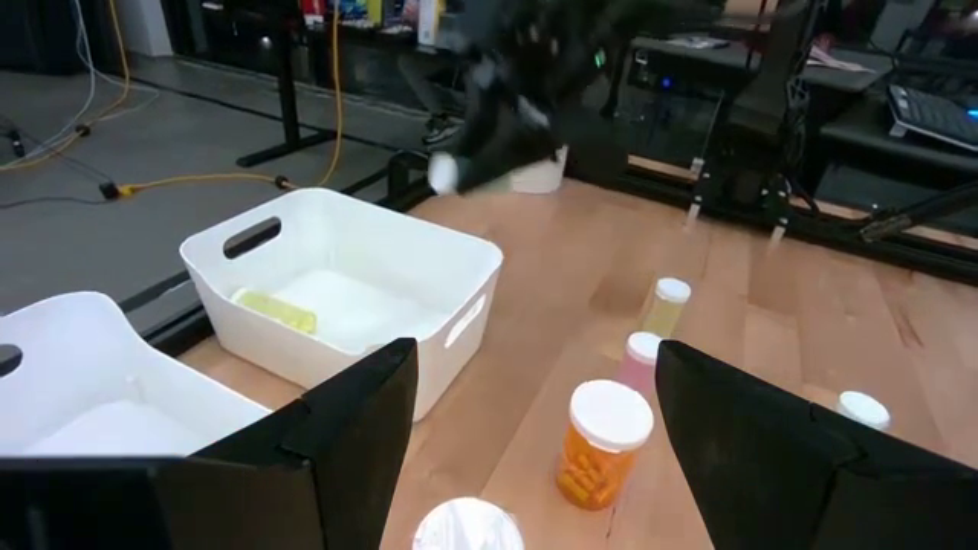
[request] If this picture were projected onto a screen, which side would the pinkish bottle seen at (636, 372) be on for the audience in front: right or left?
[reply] Right.
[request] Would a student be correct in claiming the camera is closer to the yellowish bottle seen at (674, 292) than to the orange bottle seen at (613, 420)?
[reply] No.
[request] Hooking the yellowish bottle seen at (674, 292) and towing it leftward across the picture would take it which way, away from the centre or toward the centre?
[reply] Toward the centre.
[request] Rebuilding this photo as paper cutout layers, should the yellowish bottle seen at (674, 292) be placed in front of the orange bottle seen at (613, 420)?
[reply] No.
